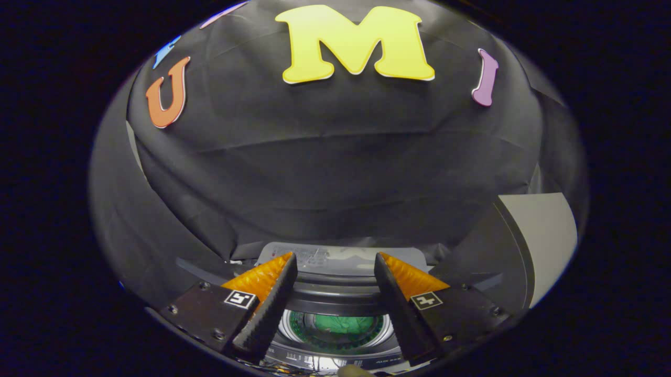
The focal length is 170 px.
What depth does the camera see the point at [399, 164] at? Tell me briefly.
48.1cm from the camera.

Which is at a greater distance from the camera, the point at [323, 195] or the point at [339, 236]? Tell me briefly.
Farther: the point at [339, 236]

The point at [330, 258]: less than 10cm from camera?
no

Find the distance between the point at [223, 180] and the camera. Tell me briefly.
Depth: 50.2cm.

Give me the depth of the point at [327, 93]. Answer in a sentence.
That's 33.2cm.

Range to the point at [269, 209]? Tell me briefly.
62.2cm or so.

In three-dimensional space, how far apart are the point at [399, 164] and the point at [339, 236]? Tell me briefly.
Just about 48.4cm.

